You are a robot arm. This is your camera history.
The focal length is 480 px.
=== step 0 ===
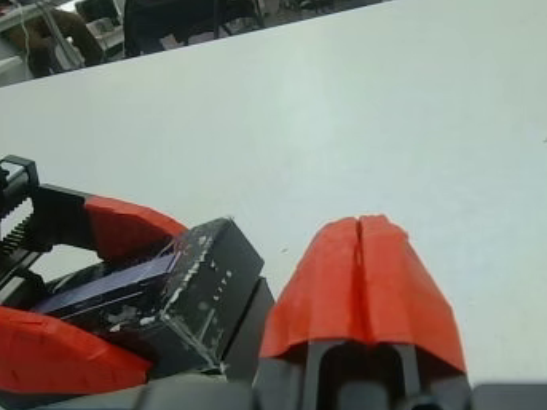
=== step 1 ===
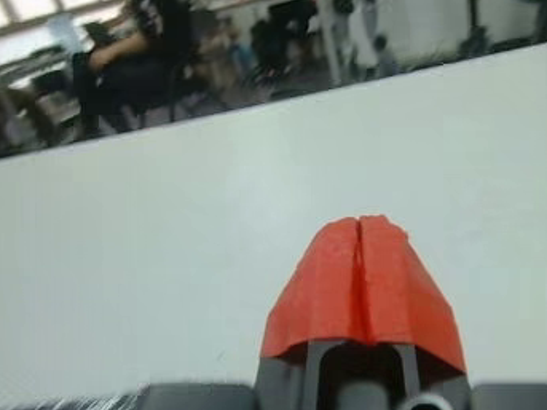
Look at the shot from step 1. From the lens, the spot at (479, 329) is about 0.189 m away.
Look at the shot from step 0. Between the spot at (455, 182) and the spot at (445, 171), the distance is 0.011 m.
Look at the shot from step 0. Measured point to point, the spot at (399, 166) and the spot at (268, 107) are 0.146 m apart.
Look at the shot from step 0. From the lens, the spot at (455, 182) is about 0.206 m away.
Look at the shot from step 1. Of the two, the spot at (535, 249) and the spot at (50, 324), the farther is the spot at (50, 324).
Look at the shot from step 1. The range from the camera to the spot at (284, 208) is 0.369 m.
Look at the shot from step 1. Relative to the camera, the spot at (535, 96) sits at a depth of 0.421 m.
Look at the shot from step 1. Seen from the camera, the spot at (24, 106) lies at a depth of 3.580 m.
